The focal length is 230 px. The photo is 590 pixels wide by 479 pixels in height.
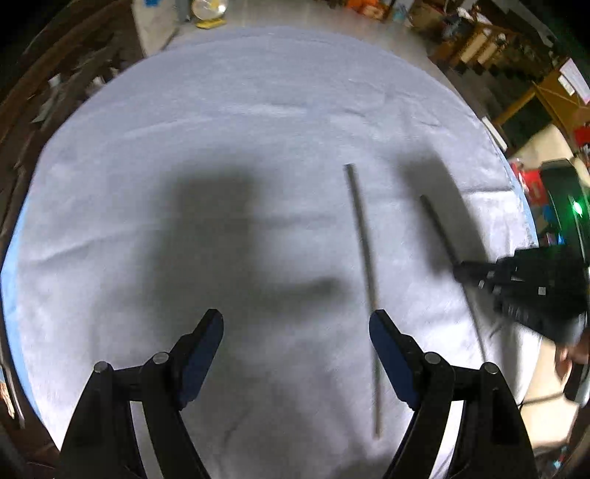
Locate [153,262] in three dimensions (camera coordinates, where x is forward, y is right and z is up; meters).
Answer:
(0.140, -0.101, -0.007)

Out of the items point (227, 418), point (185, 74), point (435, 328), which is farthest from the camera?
point (185, 74)

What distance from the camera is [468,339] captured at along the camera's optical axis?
16.3 cm

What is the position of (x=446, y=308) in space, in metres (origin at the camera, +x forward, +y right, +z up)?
(0.166, 0.137, -0.050)

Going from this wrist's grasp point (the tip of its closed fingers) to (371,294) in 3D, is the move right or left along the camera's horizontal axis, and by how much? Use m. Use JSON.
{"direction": "right", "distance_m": 0.057}

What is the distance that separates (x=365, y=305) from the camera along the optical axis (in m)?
0.156

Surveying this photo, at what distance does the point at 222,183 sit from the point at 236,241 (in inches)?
1.91

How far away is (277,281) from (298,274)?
0.60 inches

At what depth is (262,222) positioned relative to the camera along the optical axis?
159 millimetres

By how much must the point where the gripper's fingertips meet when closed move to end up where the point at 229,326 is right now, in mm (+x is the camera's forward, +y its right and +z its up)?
(9, -43, -13)

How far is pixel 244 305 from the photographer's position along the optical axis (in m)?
0.144

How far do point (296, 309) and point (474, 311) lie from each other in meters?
0.183

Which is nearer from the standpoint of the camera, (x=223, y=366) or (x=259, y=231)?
(x=223, y=366)

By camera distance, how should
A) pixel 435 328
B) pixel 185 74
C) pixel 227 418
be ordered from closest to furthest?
pixel 227 418 < pixel 435 328 < pixel 185 74

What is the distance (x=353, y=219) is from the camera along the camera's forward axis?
0.170m

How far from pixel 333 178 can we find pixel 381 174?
0.049 meters

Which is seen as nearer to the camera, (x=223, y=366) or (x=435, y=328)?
(x=223, y=366)

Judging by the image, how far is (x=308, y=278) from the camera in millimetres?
154

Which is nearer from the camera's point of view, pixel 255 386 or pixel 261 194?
pixel 255 386

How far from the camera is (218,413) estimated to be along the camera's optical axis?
12.2 centimetres

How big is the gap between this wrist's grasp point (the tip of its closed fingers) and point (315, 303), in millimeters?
25

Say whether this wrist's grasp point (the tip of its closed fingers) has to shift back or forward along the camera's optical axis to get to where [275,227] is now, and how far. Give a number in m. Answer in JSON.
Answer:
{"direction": "forward", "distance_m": 0.029}

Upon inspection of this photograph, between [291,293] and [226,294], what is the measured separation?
4.4 centimetres

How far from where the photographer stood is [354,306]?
155 mm

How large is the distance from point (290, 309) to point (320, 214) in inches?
2.84

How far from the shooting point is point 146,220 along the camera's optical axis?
5.72 inches

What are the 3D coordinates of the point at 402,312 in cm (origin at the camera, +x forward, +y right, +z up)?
(15.9, 8.5, -4.7)
